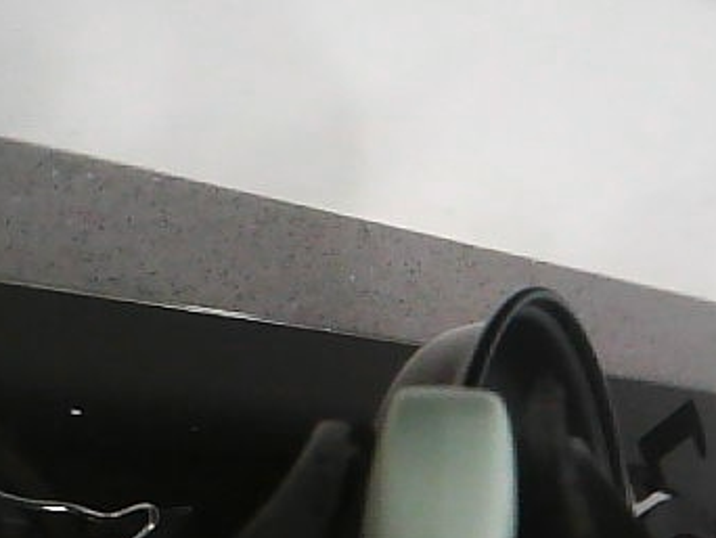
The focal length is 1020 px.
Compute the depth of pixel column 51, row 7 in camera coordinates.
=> 0.501m
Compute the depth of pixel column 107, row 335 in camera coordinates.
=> 0.510m
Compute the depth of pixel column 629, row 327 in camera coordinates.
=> 0.776m
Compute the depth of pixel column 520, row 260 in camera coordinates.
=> 0.755m
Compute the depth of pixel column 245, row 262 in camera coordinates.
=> 0.599m
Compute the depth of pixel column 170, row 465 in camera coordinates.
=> 0.481m
